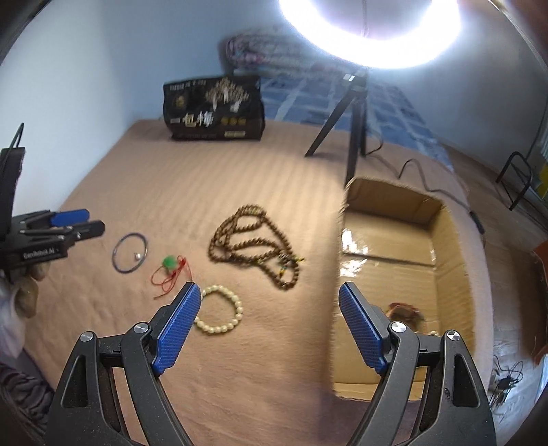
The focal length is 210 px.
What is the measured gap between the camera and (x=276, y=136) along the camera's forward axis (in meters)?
0.45

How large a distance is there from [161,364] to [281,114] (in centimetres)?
63.4

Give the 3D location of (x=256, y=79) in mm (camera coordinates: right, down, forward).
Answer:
(-27, -296, 345)

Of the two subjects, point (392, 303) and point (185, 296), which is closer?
point (185, 296)

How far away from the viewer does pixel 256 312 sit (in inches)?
8.92

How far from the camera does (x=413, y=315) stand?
19.0cm

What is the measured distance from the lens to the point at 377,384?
16.0cm

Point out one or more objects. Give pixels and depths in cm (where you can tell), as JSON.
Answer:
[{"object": "brown bead necklace", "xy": [255, 245]}, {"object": "black bag", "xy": [214, 108], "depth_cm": 39.5}, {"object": "bed", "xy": [240, 360], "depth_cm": 19.2}, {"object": "cream bead bracelet", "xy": [221, 310]}, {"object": "green bead", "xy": [169, 261], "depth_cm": 26.4}, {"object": "open cardboard box", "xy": [387, 220], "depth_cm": 29.0}]

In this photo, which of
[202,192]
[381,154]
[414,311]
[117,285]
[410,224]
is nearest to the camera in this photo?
[414,311]

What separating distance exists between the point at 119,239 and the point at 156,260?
3.89 inches

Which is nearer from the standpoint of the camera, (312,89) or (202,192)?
(202,192)

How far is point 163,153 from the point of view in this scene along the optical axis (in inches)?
17.05

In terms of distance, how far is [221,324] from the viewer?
21.8 centimetres

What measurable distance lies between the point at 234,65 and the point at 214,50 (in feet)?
0.47

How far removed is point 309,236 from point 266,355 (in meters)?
0.16

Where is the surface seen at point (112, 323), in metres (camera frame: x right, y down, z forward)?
(-0.216, 0.131, 0.208)

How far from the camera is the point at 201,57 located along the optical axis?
704 mm

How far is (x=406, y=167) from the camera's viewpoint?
1.265 feet
